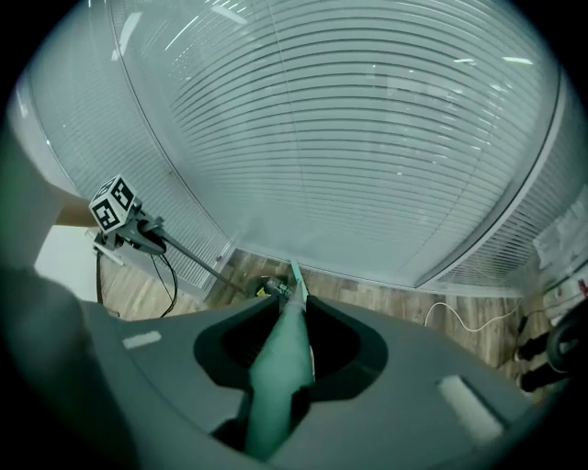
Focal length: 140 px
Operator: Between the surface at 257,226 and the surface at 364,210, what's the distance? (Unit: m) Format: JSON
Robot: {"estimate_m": 0.503}
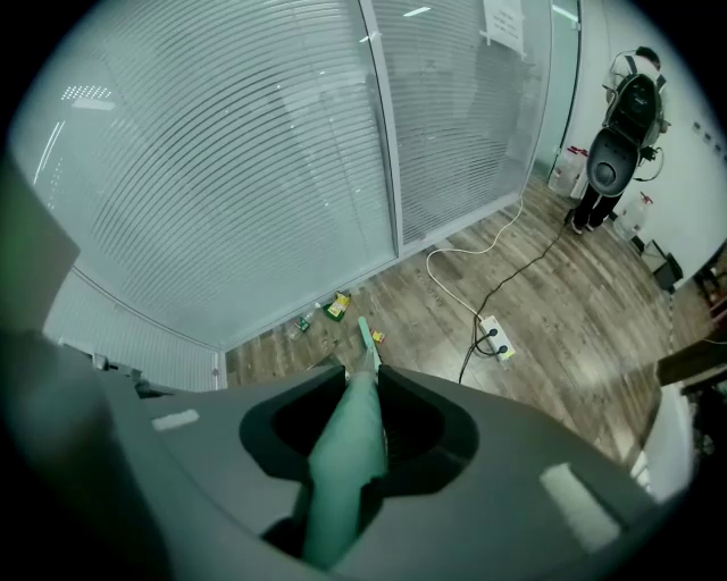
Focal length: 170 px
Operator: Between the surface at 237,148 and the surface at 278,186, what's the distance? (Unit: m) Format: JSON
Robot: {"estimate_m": 0.168}
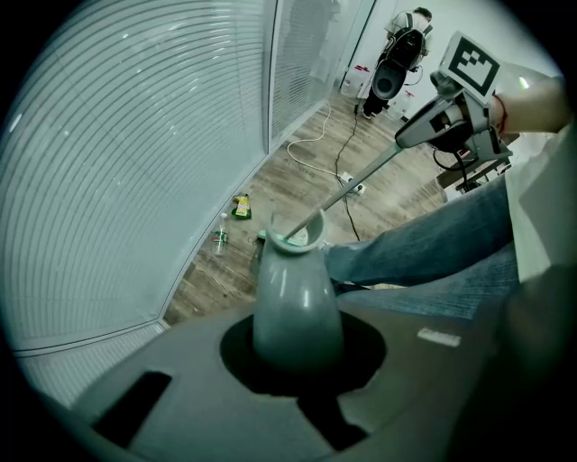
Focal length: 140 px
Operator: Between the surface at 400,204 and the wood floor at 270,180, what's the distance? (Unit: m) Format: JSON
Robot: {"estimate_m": 1.067}
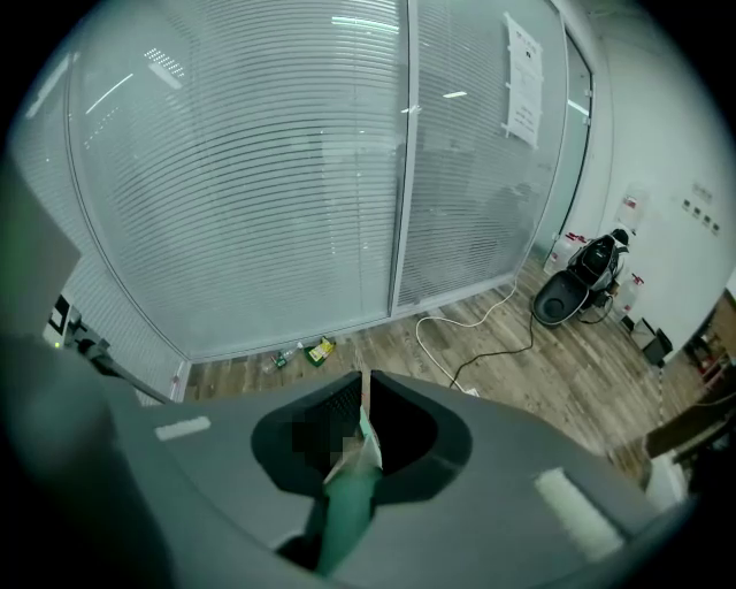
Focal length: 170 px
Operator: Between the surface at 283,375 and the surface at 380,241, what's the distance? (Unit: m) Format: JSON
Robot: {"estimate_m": 0.771}
